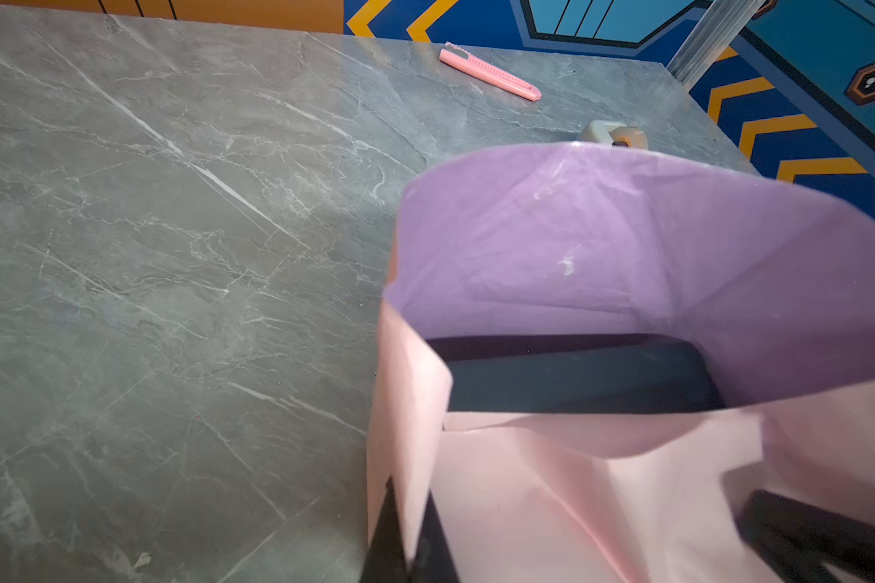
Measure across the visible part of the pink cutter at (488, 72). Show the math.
Physical size: about 14.1 cm
Opposite edges: (441, 49), (539, 98)
Size in the image = sqrt((539 - 441)^2 + (98 - 49)^2) = 110 px
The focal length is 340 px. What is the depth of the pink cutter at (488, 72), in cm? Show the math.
Depth = focal length * physical size / size in the image = 340 * 14.1 / 110 = 43.6 cm
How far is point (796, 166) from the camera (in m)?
0.486
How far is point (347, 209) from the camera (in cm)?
31.2
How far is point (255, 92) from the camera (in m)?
0.365
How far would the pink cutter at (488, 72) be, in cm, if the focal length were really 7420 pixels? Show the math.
Depth = focal length * physical size / size in the image = 7420 * 14.1 / 110 = 951.1 cm
